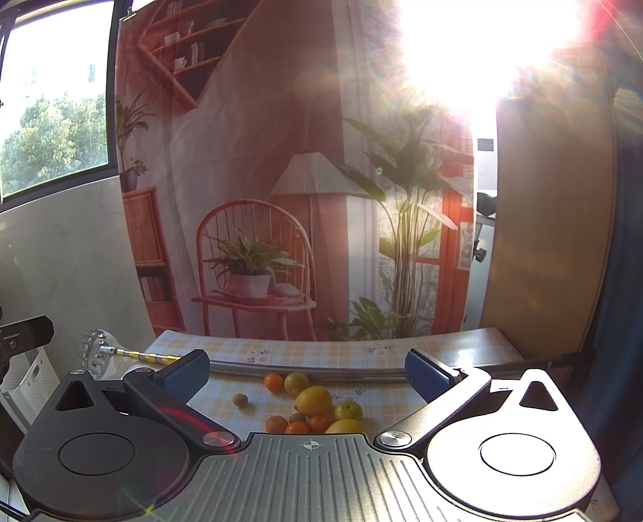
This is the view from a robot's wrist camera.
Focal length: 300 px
Question: Considering only width, is the large lemon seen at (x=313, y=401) narrow enough to pass between fingers opened to 10 centimetres? Yes or no?
Answer: yes

Question: Where the green fruit seen at (x=349, y=408) currently is, that's where the small brown round fruit seen at (x=275, y=425) should go; what's the move in the camera's left/right, up/down and forward/back directions? I need it in centimetres. A rough figure will do. Positive means right and down and forward.
Answer: [+12, -3, +1]

Question: Tell me the move, in the camera's own directions (left/right, up/down, forward/back), that brings the green fruit seen at (x=349, y=408) to where the large lemon seen at (x=313, y=401) is. I need it in centimetres. A rough figure will do. Positive means right and down and forward.
Answer: [-6, -1, +2]

